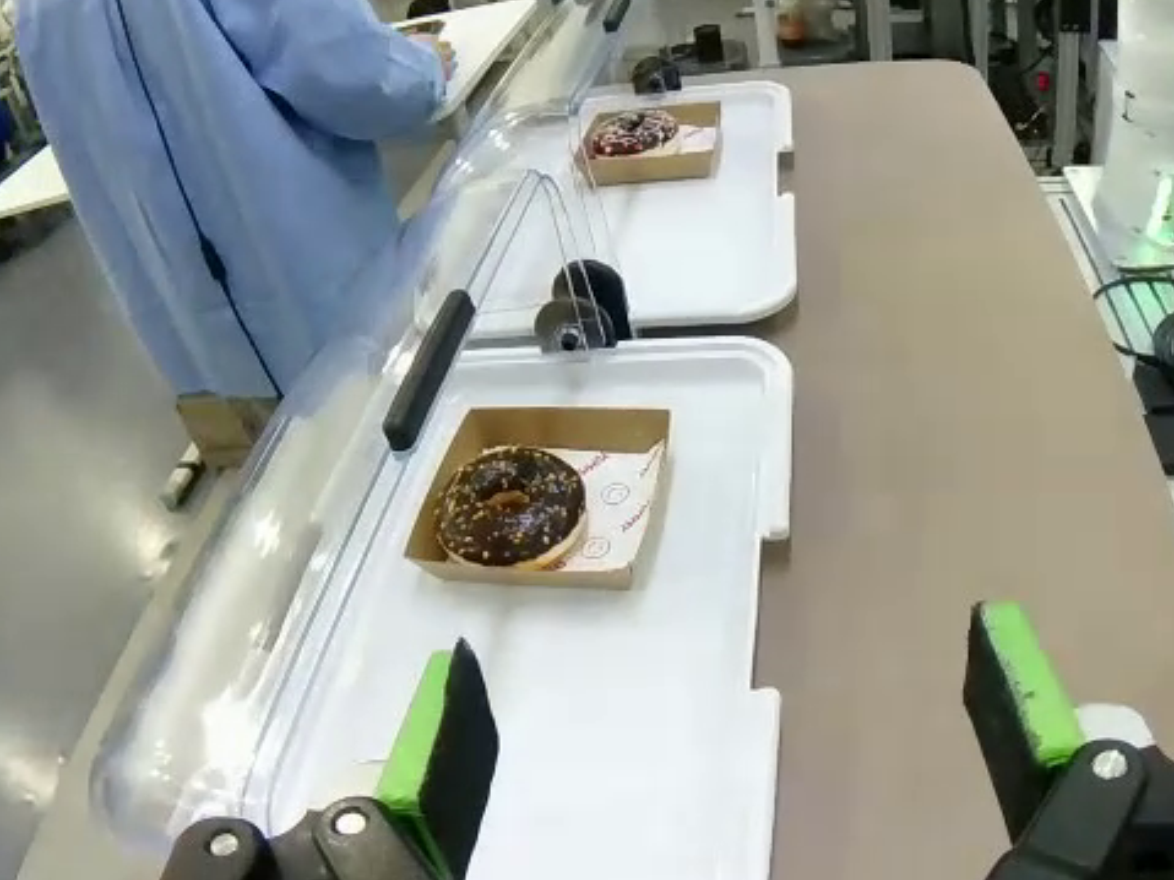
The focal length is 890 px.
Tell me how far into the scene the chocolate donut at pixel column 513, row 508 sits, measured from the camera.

52.3 cm

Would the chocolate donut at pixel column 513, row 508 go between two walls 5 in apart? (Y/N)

Y

